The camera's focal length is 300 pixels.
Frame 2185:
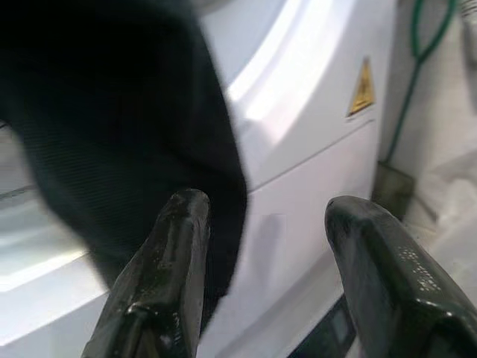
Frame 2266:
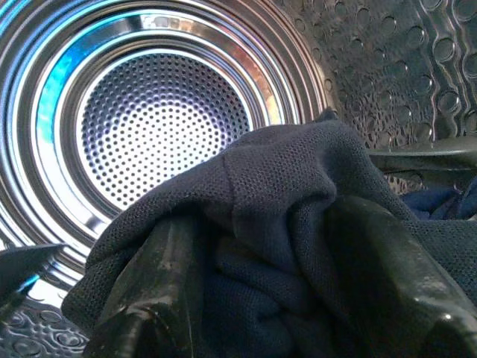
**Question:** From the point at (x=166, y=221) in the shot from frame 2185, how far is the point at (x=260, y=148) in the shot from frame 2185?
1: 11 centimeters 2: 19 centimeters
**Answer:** 1

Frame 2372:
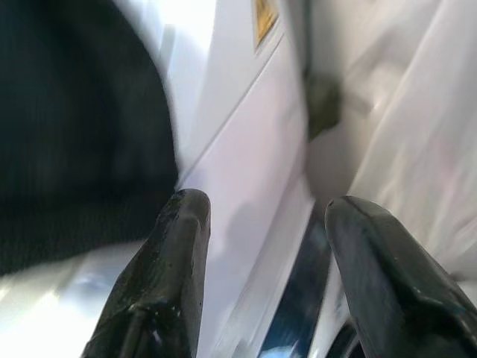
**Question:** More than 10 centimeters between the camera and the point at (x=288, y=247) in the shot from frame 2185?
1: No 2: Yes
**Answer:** 2

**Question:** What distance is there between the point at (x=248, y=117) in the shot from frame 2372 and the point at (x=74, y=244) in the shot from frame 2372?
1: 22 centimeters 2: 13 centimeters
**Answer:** 2

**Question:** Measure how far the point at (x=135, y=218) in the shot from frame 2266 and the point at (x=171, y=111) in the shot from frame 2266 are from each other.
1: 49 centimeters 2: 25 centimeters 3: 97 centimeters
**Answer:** 1

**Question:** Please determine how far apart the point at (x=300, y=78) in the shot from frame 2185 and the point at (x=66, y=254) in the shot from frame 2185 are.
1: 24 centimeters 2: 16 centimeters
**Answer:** 2

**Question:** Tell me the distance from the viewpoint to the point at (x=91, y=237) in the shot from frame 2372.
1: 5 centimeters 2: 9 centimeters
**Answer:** 2

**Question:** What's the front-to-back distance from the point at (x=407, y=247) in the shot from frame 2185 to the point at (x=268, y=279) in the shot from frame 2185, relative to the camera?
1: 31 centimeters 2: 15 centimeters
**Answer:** 2

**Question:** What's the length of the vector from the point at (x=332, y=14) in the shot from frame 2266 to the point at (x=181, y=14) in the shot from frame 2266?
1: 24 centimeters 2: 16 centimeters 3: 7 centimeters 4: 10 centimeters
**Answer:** 1

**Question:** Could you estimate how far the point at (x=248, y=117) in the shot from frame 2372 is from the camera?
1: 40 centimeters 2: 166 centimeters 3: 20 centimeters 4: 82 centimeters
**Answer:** 3

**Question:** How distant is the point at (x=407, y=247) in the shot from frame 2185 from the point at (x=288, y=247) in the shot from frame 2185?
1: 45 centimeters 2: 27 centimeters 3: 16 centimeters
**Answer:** 3

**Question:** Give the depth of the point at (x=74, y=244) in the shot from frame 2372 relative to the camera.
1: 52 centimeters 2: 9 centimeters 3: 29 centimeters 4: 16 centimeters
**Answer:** 2

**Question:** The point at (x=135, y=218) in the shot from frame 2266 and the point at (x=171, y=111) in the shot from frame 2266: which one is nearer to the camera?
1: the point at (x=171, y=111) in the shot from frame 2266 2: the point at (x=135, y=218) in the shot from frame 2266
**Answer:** 2

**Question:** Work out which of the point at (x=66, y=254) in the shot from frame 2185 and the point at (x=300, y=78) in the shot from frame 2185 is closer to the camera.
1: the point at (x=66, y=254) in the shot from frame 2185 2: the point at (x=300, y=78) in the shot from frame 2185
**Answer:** 1

